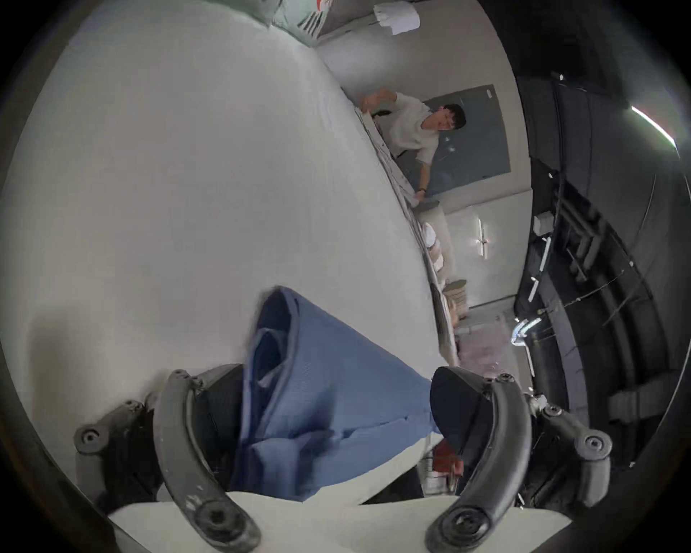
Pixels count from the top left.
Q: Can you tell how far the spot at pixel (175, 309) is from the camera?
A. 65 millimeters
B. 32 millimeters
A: A. 65 millimeters
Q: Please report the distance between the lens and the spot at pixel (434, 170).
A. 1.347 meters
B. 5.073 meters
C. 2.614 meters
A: C. 2.614 meters
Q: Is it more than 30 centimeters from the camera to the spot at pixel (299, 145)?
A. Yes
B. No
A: B. No
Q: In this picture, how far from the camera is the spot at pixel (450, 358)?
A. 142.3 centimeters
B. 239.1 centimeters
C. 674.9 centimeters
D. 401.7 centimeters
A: B. 239.1 centimeters
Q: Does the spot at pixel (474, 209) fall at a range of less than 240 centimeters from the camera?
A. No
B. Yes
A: A. No
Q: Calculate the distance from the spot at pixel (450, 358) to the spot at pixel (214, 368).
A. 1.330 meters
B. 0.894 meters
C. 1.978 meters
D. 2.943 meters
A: D. 2.943 meters
